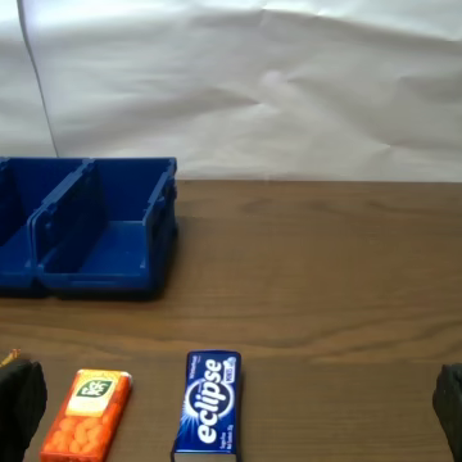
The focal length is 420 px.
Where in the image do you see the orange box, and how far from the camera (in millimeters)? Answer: (86, 413), 259 millimeters
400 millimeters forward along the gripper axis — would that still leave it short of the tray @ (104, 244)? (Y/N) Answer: N
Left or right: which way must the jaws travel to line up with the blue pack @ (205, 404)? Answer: left
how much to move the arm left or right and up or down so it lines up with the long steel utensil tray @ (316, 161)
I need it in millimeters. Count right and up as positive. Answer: not in view
